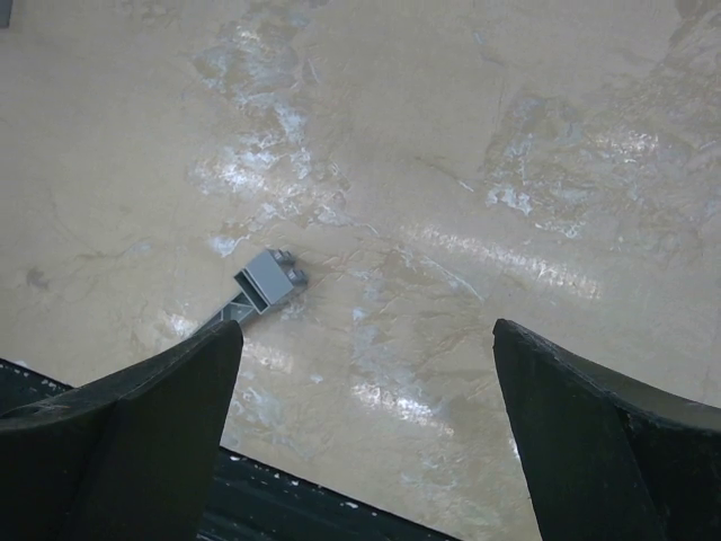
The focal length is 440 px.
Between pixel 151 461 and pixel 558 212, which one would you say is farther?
pixel 558 212

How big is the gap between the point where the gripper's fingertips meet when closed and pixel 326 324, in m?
0.161

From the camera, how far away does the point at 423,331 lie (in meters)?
0.296

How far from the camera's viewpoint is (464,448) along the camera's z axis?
0.292m

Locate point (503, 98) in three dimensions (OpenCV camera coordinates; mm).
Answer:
(88, -117, 289)

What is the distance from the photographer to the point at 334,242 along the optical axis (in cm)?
30.7

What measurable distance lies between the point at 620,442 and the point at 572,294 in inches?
8.84

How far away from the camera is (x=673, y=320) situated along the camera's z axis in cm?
27.1

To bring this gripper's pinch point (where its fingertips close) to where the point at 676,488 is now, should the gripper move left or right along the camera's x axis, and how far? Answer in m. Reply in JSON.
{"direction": "right", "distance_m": 0.045}

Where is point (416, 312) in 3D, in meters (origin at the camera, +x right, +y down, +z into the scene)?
(0.031, 0.024, 0.297)

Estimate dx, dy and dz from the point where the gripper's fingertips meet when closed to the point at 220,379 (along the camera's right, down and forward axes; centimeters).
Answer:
(-4.2, 1.2, -2.1)

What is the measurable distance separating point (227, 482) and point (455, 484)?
6.35 inches

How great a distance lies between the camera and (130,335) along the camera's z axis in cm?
33.2

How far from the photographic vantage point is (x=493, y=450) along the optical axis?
0.289m

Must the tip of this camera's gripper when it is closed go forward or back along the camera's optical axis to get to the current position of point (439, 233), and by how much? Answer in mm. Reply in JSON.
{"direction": "forward", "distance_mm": 146}

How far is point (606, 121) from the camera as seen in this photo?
278 mm

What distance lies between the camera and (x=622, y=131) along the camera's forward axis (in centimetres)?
27.7

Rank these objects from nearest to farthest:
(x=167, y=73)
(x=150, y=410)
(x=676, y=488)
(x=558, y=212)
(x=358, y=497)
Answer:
1. (x=676, y=488)
2. (x=150, y=410)
3. (x=558, y=212)
4. (x=358, y=497)
5. (x=167, y=73)

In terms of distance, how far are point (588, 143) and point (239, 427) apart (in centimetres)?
30.5

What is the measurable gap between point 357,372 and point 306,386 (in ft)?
0.123

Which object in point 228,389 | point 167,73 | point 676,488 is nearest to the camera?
point 676,488

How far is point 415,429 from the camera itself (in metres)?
0.297

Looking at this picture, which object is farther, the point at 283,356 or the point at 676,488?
the point at 283,356

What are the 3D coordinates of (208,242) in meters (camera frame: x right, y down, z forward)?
(-0.117, -0.025, 0.322)

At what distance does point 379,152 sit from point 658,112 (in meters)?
0.177

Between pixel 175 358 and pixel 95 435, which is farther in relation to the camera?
pixel 175 358

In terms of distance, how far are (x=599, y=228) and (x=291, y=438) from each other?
25.0 centimetres
